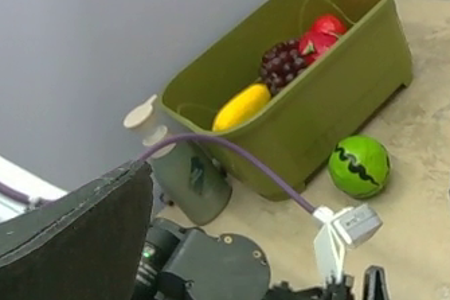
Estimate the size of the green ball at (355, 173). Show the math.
Actual span ≈ 7.9 cm
Edge pixels: (345, 193), (375, 140)
Apparent span = √((375 - 345)² + (193 - 140)²) = 61 px
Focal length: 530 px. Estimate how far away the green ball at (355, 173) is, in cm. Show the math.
Distance from the camera = focal length · actual span / apparent span = 530 · 7.9 / 61 = 68.6 cm
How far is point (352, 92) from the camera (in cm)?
77.8
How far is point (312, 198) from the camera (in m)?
0.769
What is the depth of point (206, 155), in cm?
81.9
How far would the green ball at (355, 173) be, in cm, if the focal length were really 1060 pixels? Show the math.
Distance from the camera = focal length · actual span / apparent span = 1060 · 7.9 / 61 = 137.3 cm
